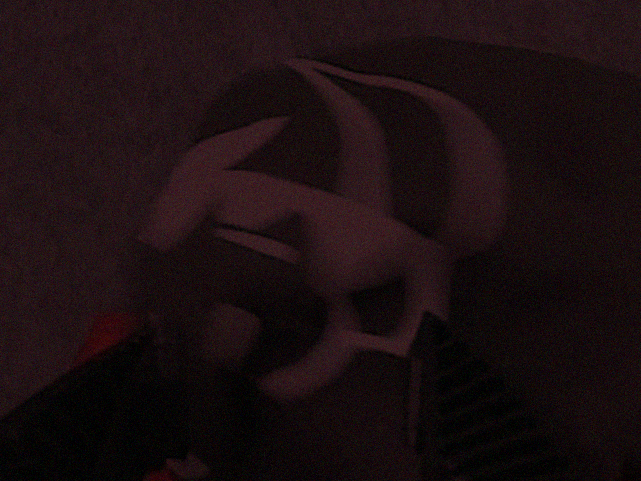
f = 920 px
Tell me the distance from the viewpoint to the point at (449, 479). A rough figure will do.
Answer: Approximately 10 cm.
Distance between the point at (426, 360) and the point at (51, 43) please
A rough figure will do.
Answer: roughly 21 cm
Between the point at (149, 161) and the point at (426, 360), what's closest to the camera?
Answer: The point at (426, 360), I think.
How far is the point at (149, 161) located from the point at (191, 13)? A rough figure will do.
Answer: It's about 5 cm.
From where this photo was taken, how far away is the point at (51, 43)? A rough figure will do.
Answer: About 29 cm from the camera.
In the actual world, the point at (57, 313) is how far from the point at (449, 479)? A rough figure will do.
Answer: Close to 19 cm.
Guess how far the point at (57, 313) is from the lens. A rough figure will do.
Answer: 27 cm, roughly.
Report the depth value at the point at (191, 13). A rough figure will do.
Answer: Depth: 30 cm.
